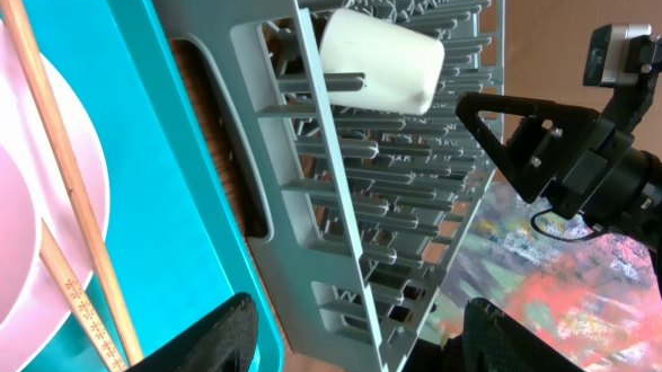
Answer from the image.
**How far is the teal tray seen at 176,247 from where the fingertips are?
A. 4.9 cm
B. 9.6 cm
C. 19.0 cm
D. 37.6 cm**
C

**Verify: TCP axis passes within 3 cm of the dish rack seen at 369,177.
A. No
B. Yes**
A

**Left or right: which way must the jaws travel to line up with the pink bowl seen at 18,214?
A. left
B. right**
A

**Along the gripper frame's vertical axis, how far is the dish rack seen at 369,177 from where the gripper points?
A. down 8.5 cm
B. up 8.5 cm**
A

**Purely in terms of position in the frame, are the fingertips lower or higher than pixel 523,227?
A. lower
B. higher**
A

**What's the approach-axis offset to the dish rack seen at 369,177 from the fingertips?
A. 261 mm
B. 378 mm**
A

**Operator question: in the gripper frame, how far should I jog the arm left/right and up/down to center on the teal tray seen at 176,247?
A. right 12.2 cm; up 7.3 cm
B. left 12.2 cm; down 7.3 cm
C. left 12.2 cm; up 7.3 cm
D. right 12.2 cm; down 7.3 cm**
B

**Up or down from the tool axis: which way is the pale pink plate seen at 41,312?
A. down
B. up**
A

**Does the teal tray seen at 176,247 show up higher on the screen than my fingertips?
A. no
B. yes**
B

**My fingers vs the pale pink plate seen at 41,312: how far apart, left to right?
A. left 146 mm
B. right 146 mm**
A

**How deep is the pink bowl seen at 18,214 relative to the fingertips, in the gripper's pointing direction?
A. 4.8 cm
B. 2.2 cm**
A

